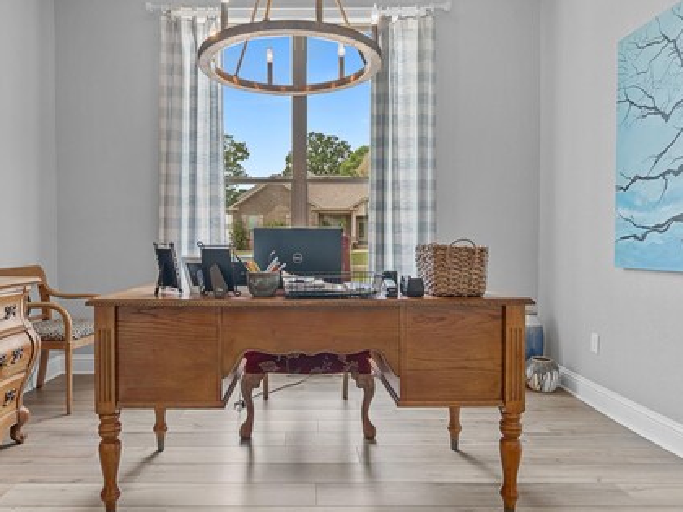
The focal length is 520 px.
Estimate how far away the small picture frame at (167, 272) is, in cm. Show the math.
Edge pixels: (157, 242), (162, 291)
Physical span ~ 18.8 cm
Span in the image = sqrt((162 - 157)**2 + (291 - 242)**2) = 49 px
Depth = focal length * physical span / span in the image = 520 * 18.8 / 49 = 199.5 cm
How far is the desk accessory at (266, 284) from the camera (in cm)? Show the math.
Edge pixels: (246, 284), (281, 284)
Physical span ~ 12.3 cm
Span in the image = 281 - 246 = 35 px
Depth = focal length * physical span / span in the image = 520 * 12.3 / 35 = 182.7 cm
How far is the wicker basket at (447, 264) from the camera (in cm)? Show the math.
Edge pixels: (415, 267), (488, 267)
Physical span ~ 25.8 cm
Span in the image = 488 - 415 = 73 px
Depth = focal length * physical span / span in the image = 520 * 25.8 / 73 = 183.8 cm
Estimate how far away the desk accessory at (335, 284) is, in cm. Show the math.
Edge pixels: (282, 285), (375, 285)
Physical span ~ 34.6 cm
Span in the image = 375 - 282 = 93 px
Depth = focal length * physical span / span in the image = 520 * 34.6 / 93 = 193.5 cm
